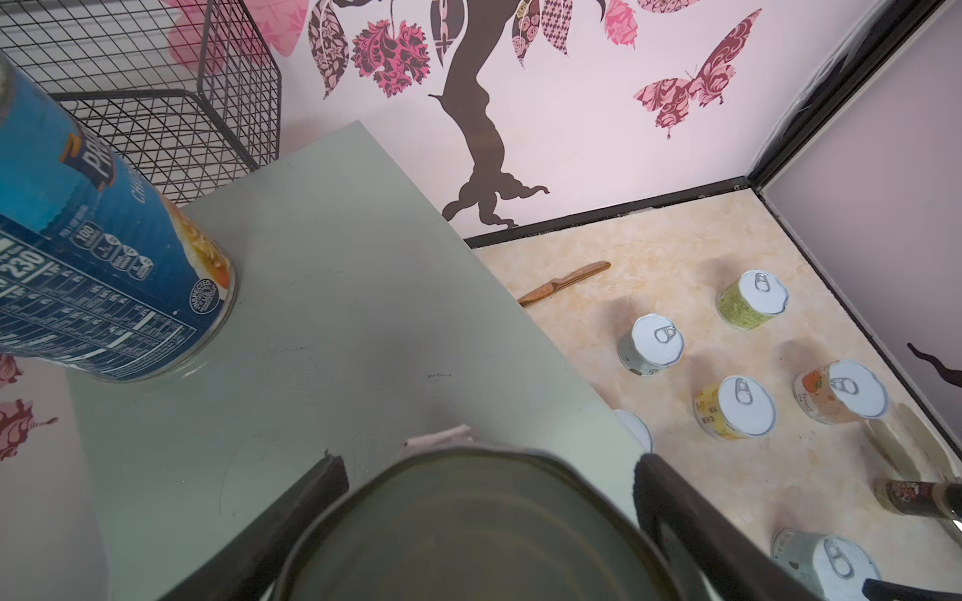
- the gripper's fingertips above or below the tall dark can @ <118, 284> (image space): below
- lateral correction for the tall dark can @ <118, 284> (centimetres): left: 14.4
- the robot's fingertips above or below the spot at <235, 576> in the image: above
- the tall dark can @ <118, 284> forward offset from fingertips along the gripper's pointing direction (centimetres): 5.9
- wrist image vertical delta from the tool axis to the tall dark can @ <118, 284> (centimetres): up: 2.8
